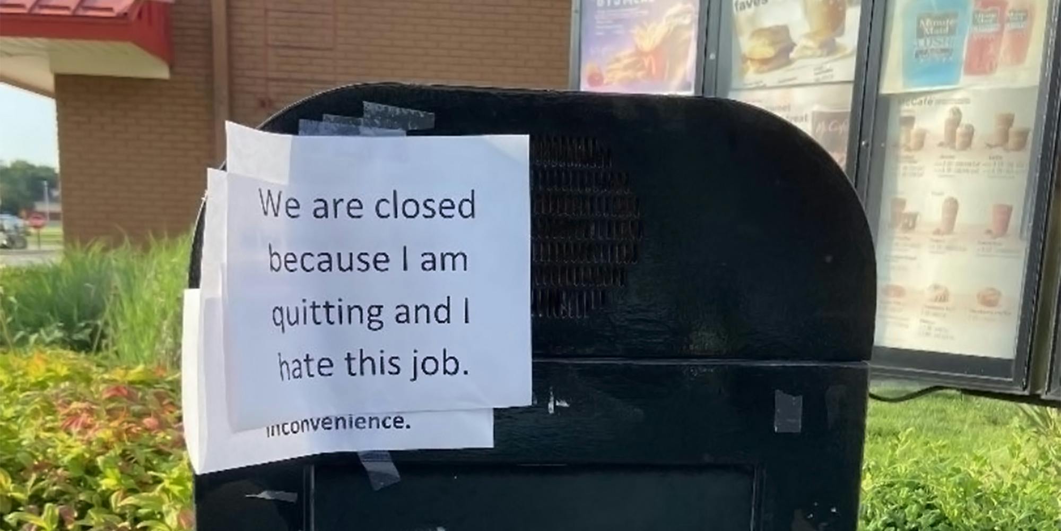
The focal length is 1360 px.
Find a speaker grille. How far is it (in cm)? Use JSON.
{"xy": [577, 225], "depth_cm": 107.7}
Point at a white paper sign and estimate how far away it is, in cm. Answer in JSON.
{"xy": [293, 433], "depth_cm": 104.2}
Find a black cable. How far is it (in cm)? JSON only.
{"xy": [907, 395], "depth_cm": 179.4}
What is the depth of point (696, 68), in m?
2.397
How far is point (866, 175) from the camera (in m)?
2.106
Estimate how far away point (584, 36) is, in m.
2.572
